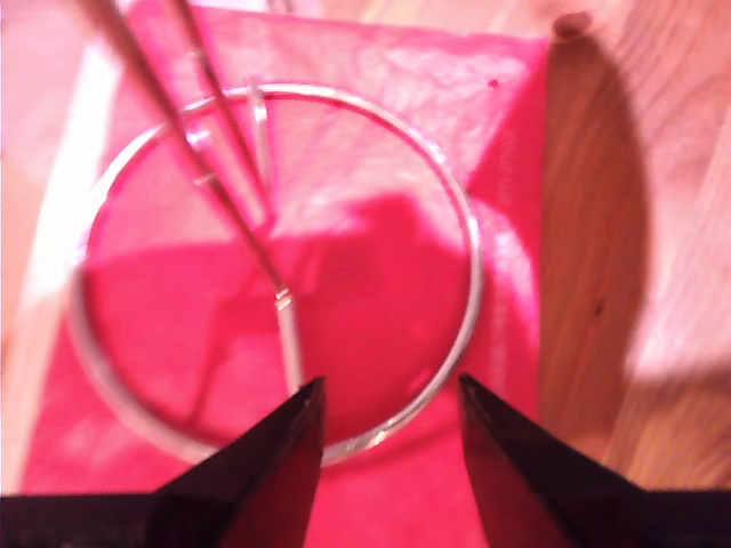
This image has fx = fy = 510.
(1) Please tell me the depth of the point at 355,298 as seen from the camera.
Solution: 7 in
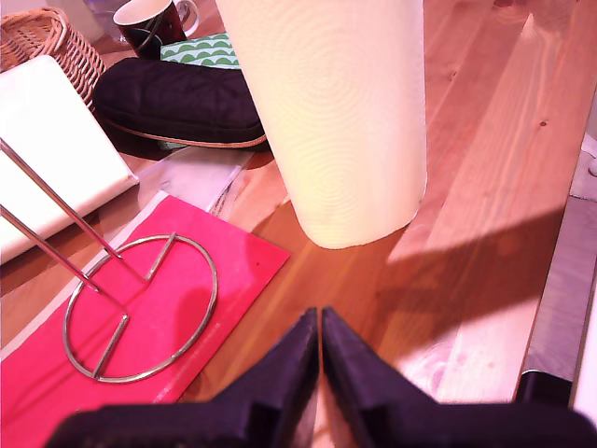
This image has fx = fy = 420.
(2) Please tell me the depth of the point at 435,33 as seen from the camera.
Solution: 20 in
